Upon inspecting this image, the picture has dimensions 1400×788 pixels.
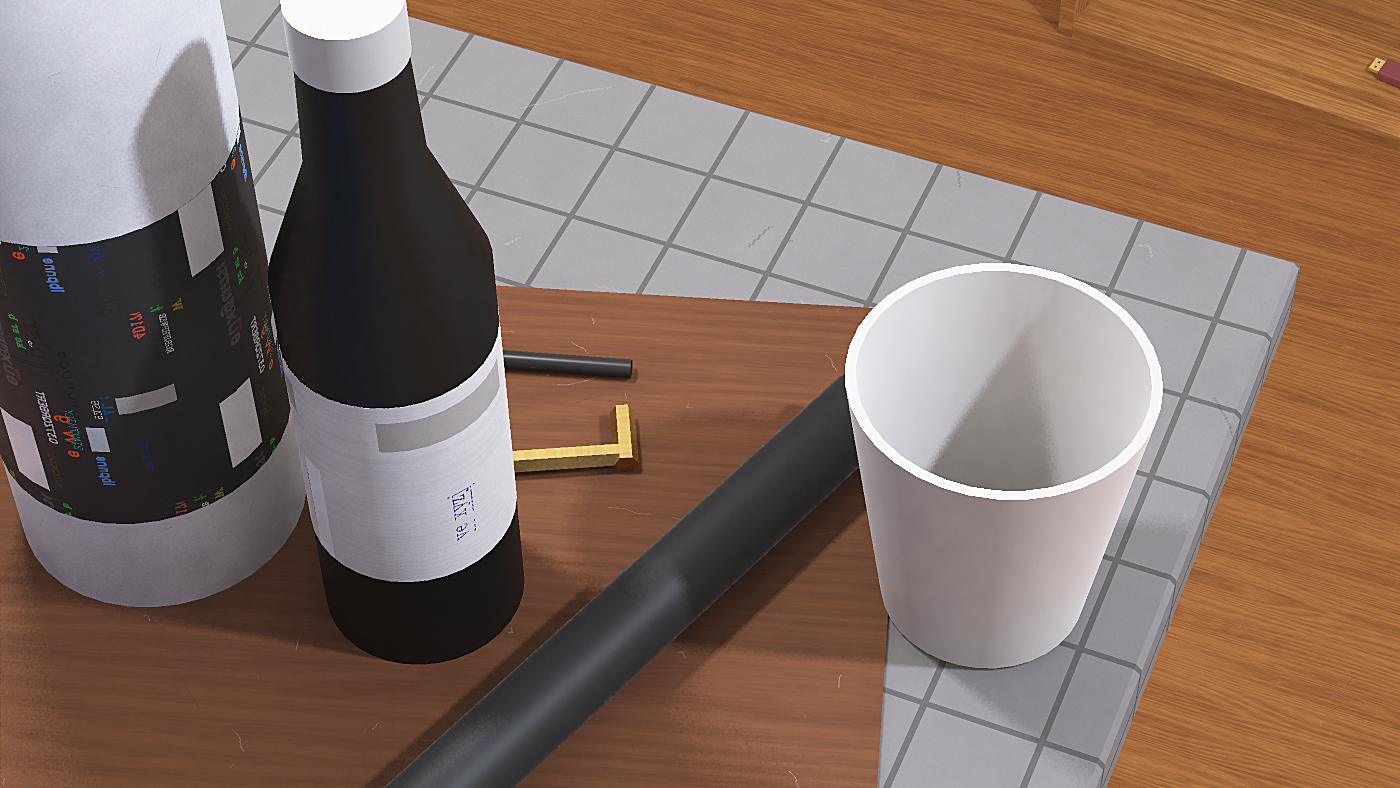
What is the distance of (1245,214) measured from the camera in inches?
85.16

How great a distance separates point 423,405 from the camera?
75.0 centimetres

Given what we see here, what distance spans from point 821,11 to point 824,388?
1.456 m

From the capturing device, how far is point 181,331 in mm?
771

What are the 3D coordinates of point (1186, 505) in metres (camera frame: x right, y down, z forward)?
(0.150, 0.034, 0.872)

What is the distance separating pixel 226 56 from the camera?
29.32 inches

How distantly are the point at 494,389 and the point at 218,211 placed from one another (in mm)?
88

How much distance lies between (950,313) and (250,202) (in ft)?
0.661

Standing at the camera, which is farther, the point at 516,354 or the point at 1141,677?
the point at 516,354

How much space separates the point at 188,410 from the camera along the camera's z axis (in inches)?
31.20

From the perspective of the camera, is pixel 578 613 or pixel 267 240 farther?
pixel 267 240

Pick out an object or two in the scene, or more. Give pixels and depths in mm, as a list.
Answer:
- hex key (587, 455): 878 mm

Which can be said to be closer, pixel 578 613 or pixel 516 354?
pixel 578 613

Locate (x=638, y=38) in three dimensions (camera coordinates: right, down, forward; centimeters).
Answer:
(-5.0, -29.0, 230.6)

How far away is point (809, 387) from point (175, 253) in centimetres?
23.5

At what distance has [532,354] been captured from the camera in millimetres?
907

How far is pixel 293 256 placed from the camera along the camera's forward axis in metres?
0.729

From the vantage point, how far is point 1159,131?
87.60 inches
